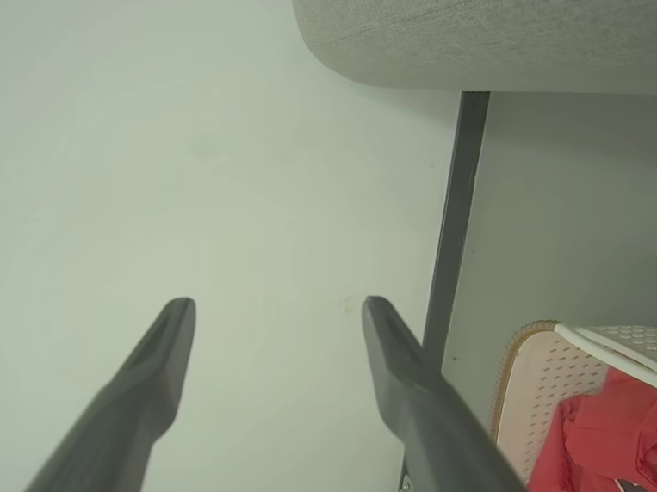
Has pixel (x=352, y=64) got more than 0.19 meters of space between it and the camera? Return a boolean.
True
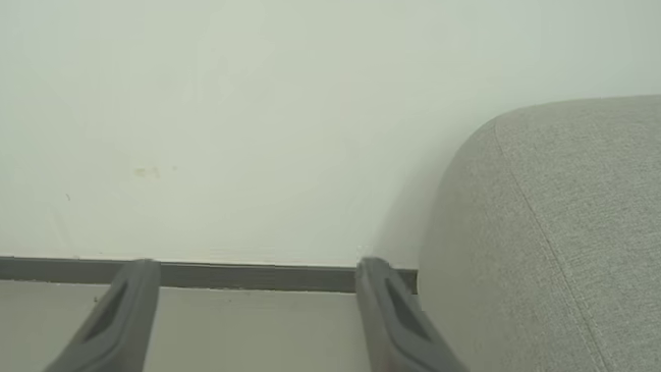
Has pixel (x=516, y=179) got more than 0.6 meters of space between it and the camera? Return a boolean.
False
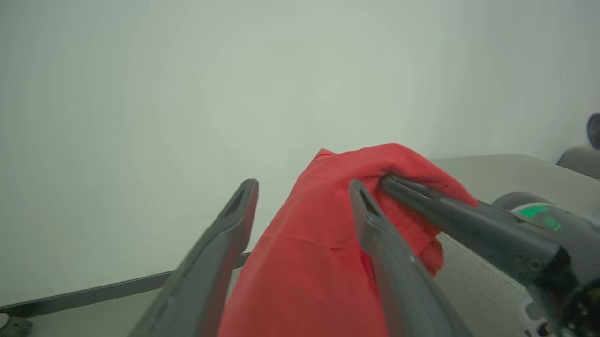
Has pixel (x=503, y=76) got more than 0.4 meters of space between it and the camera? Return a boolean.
True
